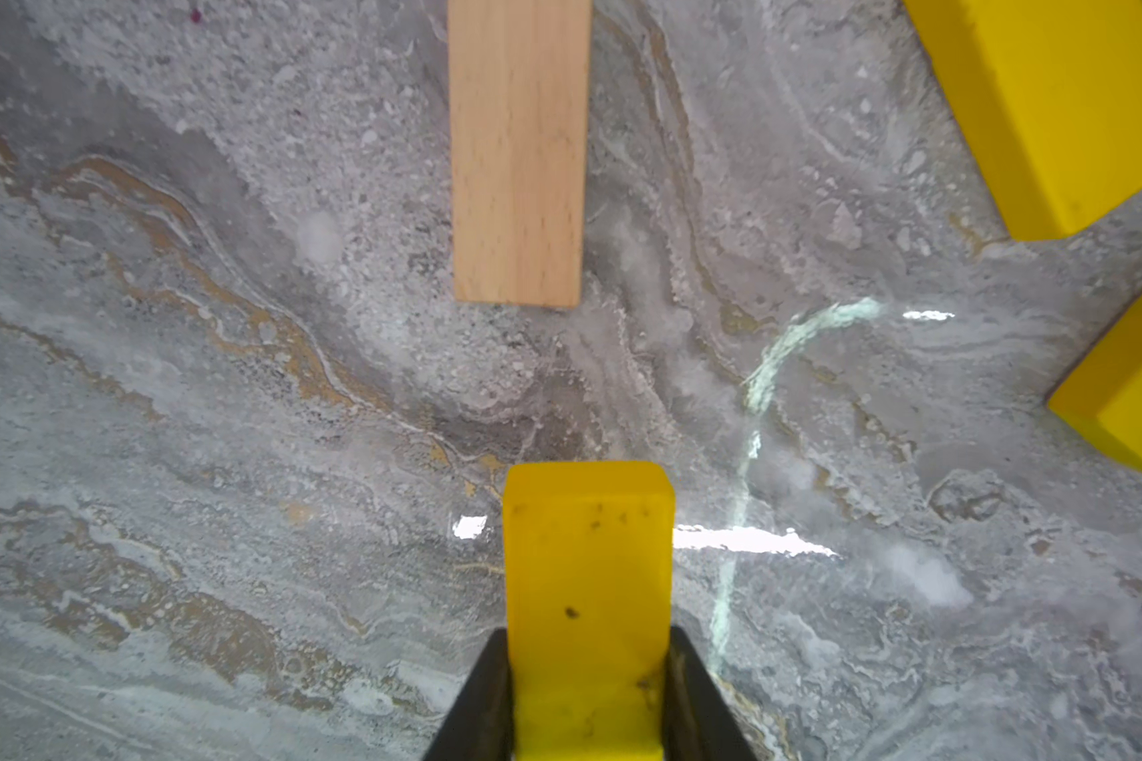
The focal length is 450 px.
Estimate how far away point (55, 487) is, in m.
0.13
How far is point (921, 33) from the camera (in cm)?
10.2
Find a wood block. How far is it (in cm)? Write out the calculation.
Location: (520, 152)
Opposite edges: (450, 154), (586, 154)
Apparent size = 586 - 450 = 136 px
True size ≈ 2.9 cm
Depth = focal length · true size / apparent size = 450 · 2.9 / 136 = 9.6 cm
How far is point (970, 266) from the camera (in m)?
0.12
